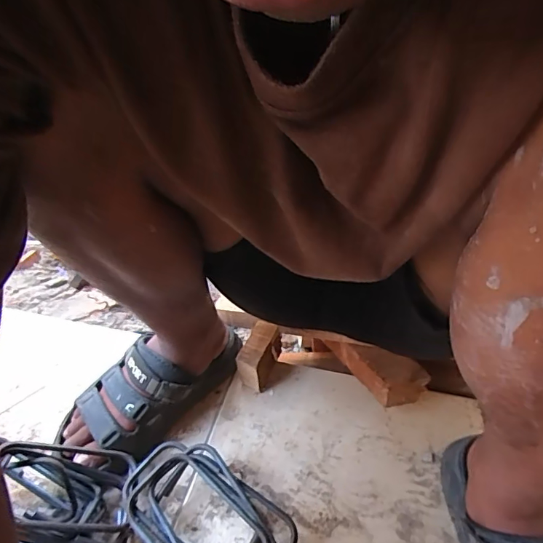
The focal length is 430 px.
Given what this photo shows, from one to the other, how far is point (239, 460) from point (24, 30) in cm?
47.3

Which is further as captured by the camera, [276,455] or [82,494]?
[276,455]

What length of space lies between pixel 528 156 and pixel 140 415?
0.468 metres

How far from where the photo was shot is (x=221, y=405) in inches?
22.26

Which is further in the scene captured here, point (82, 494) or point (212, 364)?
point (212, 364)

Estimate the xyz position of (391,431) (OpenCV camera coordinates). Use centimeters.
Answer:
(14.5, 19.3, 52.4)

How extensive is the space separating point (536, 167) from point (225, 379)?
505mm

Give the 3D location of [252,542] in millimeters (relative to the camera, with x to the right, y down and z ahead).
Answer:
(-19, 274, 438)

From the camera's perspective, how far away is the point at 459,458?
18.37 inches

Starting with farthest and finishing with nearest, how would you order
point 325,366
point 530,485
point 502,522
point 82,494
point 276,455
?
point 325,366, point 276,455, point 82,494, point 502,522, point 530,485

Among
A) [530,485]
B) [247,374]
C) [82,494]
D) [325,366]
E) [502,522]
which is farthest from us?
[325,366]

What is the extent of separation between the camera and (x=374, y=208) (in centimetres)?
22.0

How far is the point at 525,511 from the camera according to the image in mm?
355

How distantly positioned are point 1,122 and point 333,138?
0.137 metres

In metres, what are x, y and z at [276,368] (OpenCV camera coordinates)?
(0.007, 0.134, 0.598)

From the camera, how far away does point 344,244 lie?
255mm

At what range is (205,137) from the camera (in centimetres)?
20.2

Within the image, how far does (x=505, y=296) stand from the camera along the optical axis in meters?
0.184

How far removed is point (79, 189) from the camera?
9.45 inches

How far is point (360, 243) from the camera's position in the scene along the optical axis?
25.7 centimetres

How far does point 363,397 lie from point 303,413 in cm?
8.1

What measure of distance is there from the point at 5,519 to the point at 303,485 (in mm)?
315
